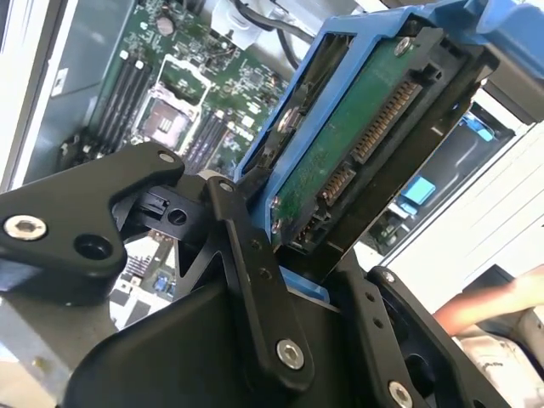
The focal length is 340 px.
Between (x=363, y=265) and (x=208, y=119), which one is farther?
(x=208, y=119)

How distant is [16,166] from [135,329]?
15.21 inches

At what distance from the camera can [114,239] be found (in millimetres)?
71

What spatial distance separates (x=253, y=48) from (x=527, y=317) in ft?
4.32

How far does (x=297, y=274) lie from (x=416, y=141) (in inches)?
2.19

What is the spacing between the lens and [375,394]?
2.75 inches

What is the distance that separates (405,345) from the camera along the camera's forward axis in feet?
0.34

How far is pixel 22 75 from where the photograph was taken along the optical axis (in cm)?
30.2

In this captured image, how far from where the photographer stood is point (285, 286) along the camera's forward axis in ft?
0.27

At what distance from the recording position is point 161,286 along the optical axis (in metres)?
0.46

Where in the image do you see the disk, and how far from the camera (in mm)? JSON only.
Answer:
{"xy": [357, 145], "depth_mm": 101}

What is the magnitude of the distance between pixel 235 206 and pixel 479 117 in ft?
1.07

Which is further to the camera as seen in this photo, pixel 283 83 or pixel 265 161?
pixel 283 83

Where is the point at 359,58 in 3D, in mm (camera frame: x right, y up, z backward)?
(30, 48, -112)

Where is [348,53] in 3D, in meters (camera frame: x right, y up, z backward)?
(0.029, 0.055, -0.125)

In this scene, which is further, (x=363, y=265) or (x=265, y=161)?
(x=363, y=265)

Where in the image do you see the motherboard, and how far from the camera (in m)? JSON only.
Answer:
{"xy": [169, 84], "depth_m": 0.454}

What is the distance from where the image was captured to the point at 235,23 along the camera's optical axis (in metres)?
0.34

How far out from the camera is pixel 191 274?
0.333ft
